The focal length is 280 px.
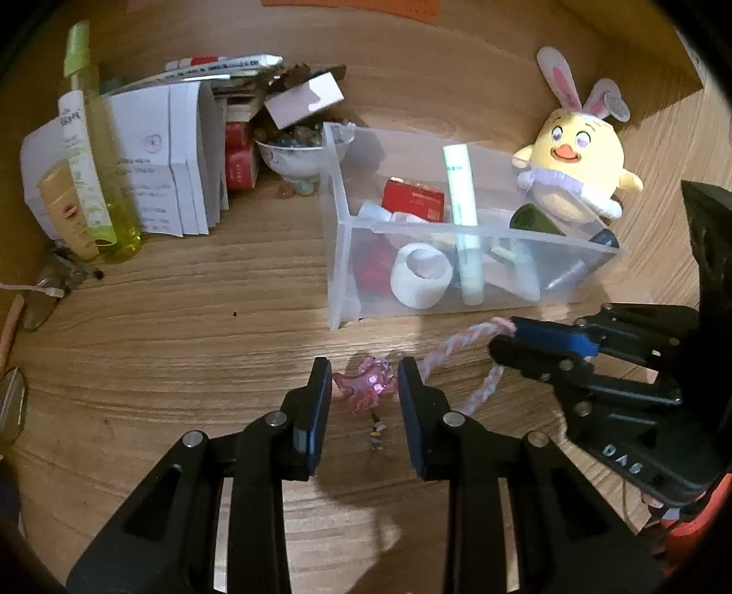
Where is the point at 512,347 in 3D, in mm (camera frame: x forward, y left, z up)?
(132, -77, -28)

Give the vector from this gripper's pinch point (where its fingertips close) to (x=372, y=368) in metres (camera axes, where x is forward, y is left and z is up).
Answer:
(0.017, -0.004, -0.005)

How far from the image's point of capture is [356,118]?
0.31 meters

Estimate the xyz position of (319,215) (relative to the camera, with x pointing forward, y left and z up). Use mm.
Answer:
(250, 43, 74)

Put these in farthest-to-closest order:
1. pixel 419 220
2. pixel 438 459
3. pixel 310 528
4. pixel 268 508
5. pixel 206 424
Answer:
1. pixel 419 220
2. pixel 206 424
3. pixel 310 528
4. pixel 438 459
5. pixel 268 508

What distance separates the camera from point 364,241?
0.396ft

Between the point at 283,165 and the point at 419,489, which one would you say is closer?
the point at 419,489

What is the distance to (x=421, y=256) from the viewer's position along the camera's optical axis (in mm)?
136

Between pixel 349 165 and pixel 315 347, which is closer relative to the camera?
pixel 315 347

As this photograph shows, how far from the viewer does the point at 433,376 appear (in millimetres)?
157

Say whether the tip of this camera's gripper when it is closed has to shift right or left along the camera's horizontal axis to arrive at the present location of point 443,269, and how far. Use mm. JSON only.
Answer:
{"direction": "right", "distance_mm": 43}

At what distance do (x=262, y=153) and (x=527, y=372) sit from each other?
29.4 centimetres

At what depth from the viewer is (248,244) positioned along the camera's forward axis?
21.1cm

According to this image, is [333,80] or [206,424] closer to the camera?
[206,424]

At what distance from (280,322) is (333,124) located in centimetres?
17.3

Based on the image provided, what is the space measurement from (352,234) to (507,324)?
9.9cm

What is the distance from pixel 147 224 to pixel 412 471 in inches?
10.97

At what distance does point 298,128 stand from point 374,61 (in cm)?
14.4

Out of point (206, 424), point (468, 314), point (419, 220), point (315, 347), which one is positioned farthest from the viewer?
point (419, 220)

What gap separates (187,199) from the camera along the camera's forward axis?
181 mm

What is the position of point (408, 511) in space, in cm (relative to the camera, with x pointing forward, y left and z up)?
(10.4, -2.1, -10.4)

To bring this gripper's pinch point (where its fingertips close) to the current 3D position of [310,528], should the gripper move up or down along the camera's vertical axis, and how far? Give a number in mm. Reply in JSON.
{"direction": "down", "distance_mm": 72}

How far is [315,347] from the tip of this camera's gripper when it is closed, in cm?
4.1

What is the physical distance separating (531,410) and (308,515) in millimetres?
143

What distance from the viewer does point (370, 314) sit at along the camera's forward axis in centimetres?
17.3

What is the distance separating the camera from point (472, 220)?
160 millimetres

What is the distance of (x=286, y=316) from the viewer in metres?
0.17
